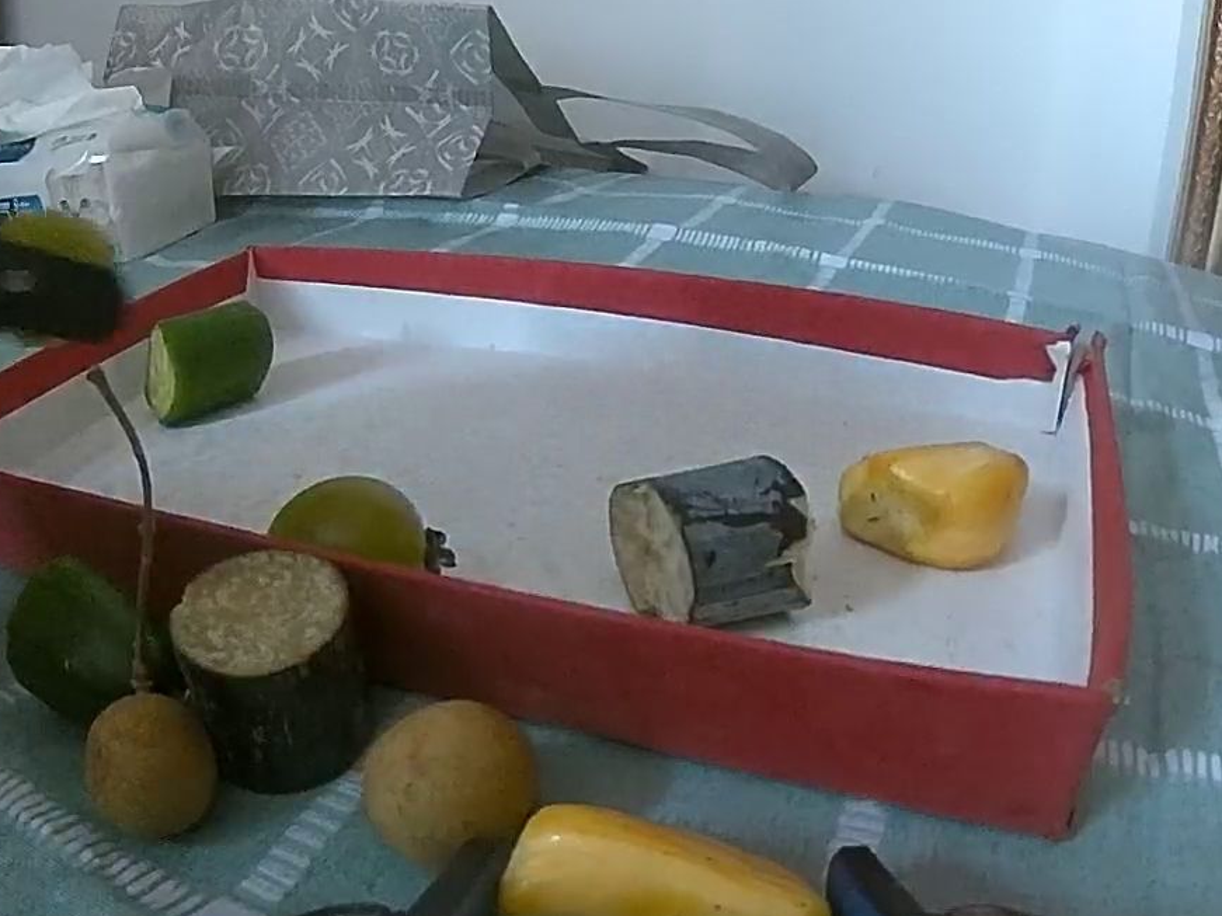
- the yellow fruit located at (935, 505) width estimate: 30mm
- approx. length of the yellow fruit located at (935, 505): 46mm
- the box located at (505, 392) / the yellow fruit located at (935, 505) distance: 155mm
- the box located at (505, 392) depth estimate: 335mm
